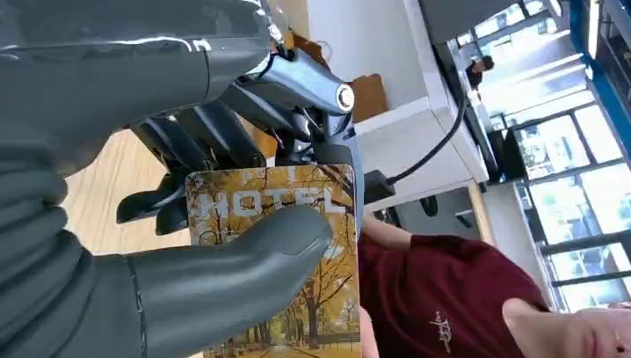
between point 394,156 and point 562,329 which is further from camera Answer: Point 562,329.
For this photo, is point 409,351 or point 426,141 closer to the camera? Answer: Point 426,141.
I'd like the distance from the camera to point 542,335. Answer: 551 millimetres.
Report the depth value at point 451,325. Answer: 600 millimetres.
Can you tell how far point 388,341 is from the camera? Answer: 631 millimetres.
